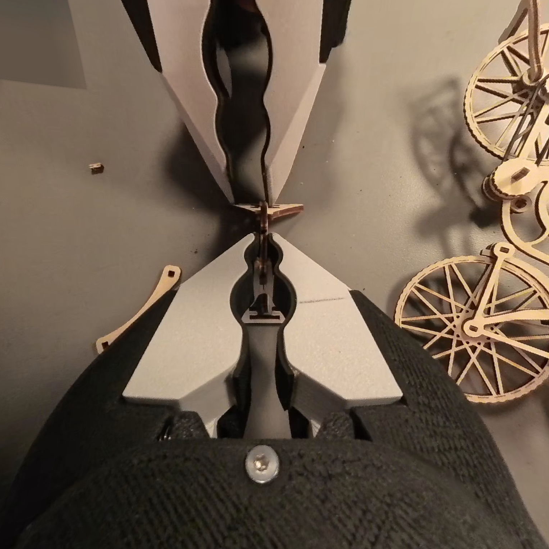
Camera distance of the strut at pixel x=261, y=275 in cm? Leave out the unit.
Answer: 12.9
Work out how far the surface at x=521, y=243 is from the strut at pixel x=261, y=275. (in cm) Leave out the unit.
Answer: 11.8
Using depth, how far is the surface at x=384, y=272 from the surface at x=271, y=209 in cm? Leave out the unit.
Answer: 6.8
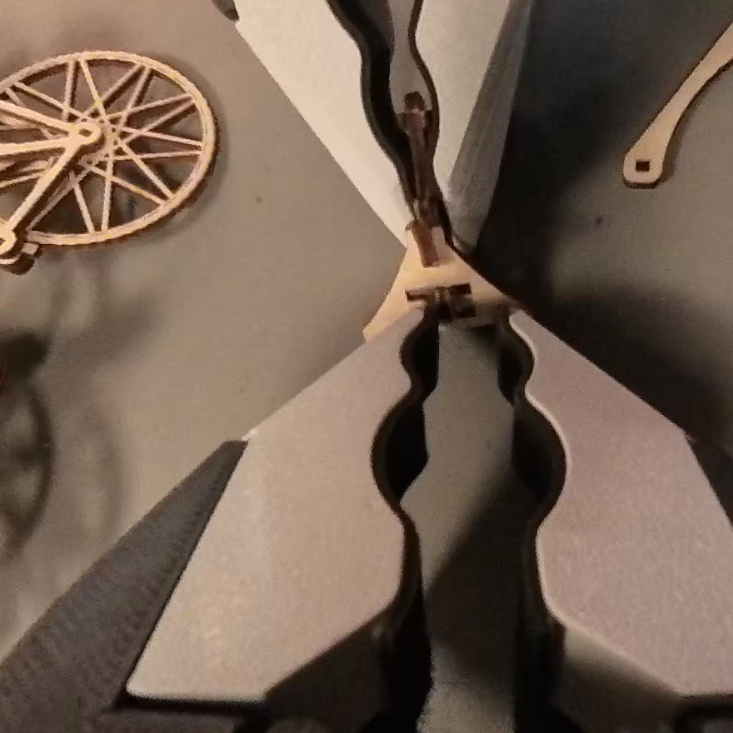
Camera distance of the surface at x=174, y=711 in cm? Leave out the unit.
Answer: 6.6
Work out how far the surface at x=47, y=471 is from the surface at x=521, y=171. (in cm) Leave out the unit.
Answer: 14.0
Using depth, how far is the surface at x=174, y=711 from the surface at x=521, y=161 in cm? Leave out the unit.
Answer: 14.4
